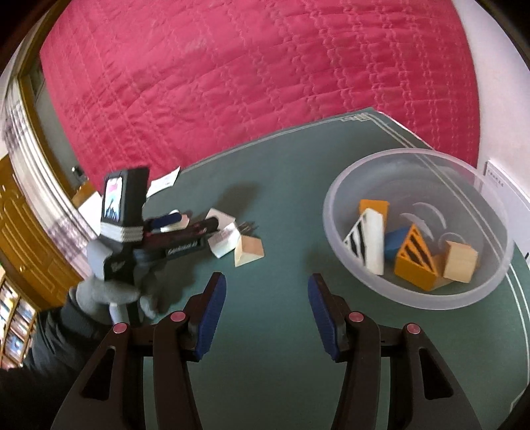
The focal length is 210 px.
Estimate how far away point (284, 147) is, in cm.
44.7
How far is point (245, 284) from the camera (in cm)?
22.0
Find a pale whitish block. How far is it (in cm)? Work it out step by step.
Location: (223, 240)
Endpoints: (211, 249), (239, 232)
Size in pixels = sqrt((239 - 211)**2 + (249 - 232)**2) = 33 px
Physical size ~ 4.3 cm
Depth = focal length * physical size / size in pixels = 210 * 4.3 / 33 = 27.4 cm
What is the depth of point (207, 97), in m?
0.497
